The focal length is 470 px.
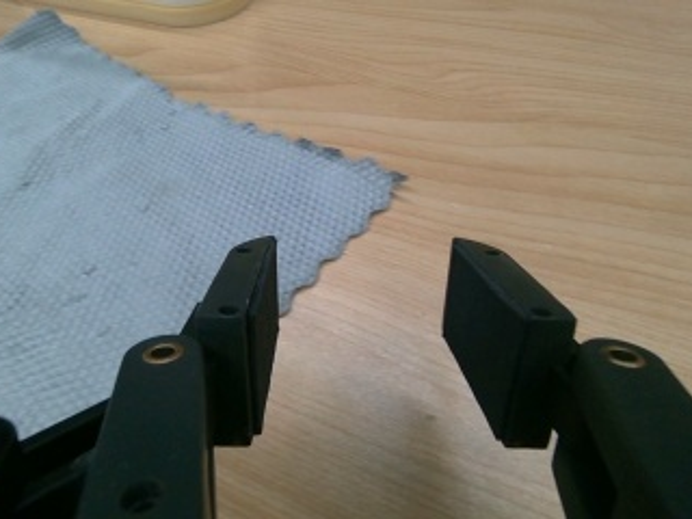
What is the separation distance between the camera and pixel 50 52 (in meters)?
0.242

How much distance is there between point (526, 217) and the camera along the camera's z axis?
166 mm

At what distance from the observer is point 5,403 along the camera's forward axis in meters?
0.125

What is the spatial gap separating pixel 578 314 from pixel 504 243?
32mm

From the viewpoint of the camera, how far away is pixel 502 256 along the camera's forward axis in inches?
3.62

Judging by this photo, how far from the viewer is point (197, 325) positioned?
0.068 metres

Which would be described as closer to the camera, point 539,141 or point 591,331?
point 591,331

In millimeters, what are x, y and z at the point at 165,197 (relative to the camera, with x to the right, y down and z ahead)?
(-68, -23, 173)

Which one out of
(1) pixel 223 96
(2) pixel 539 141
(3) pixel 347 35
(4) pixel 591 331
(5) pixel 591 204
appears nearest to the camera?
(4) pixel 591 331

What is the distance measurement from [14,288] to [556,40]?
26.1cm

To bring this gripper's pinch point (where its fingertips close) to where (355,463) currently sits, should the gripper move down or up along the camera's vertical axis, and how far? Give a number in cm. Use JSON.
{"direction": "down", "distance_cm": 4.4}

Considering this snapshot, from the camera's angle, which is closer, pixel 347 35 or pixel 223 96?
pixel 223 96

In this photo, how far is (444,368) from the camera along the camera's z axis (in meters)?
0.133

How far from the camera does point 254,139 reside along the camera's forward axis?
19.3 cm

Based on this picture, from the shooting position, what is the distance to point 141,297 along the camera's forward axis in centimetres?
14.6

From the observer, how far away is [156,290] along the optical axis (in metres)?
0.148

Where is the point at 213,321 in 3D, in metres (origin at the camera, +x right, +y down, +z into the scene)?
(-0.020, 0.009, 0.068)

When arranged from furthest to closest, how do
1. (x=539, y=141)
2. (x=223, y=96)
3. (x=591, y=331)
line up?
1. (x=223, y=96)
2. (x=539, y=141)
3. (x=591, y=331)

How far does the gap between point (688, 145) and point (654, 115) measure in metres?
0.020

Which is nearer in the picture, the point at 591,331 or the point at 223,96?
the point at 591,331

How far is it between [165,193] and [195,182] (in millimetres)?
12

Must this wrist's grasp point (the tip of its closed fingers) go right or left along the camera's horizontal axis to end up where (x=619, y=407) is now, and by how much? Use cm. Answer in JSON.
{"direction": "right", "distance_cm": 3.0}

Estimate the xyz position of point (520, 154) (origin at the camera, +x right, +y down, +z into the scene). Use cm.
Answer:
(6.7, -4.1, 18.6)

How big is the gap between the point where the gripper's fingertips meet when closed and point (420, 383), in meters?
0.037

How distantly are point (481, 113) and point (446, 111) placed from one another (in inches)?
0.57

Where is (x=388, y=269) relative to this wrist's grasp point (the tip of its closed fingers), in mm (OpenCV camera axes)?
(10, -3, 40)

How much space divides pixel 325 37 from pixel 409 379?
7.42 inches
